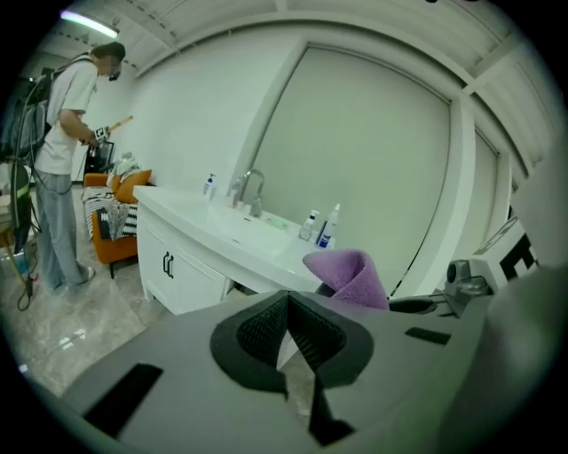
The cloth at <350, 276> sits 4.6 inches from the camera.
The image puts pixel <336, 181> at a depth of 35.2 inches.
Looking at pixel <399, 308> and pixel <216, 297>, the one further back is pixel <216, 297>.
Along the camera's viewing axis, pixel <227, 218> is 28.5 inches out.
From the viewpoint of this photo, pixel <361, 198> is 34.5 inches away.
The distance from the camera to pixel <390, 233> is 34.3 inches.
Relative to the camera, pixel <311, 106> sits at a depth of 32.9 inches.
